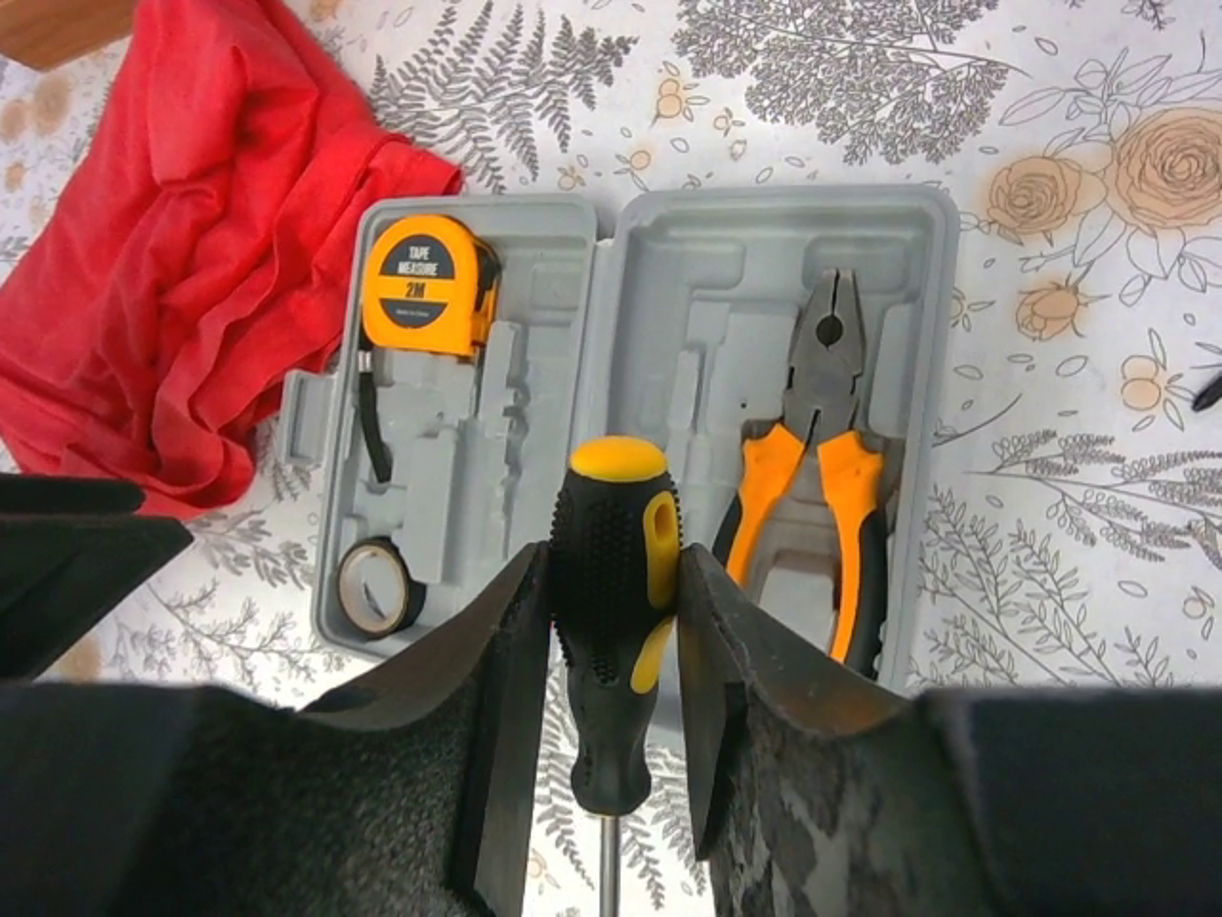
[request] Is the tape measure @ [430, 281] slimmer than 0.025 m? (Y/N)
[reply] N.
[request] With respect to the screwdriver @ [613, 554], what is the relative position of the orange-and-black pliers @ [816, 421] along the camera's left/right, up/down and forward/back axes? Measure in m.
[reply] Right by 0.068 m, then up by 0.031 m, then forward by 0.120 m.
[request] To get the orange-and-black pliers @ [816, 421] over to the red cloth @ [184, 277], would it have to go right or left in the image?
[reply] Left.
